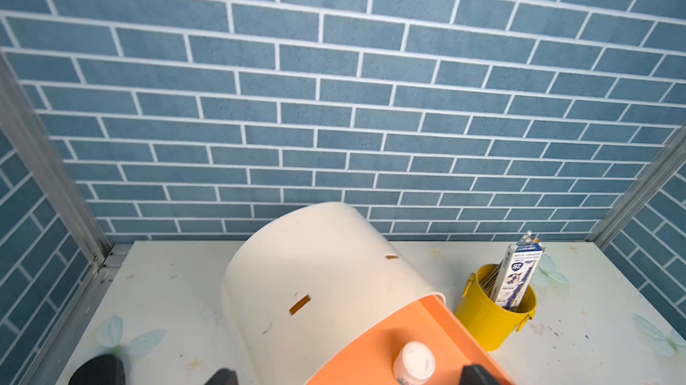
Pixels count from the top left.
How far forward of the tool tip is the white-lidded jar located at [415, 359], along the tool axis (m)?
0.127 metres
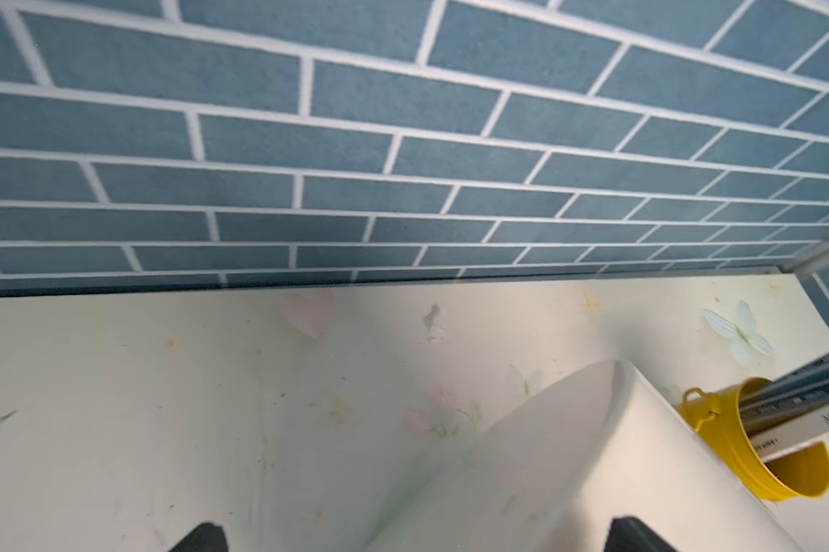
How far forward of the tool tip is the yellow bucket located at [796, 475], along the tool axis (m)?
0.187 metres
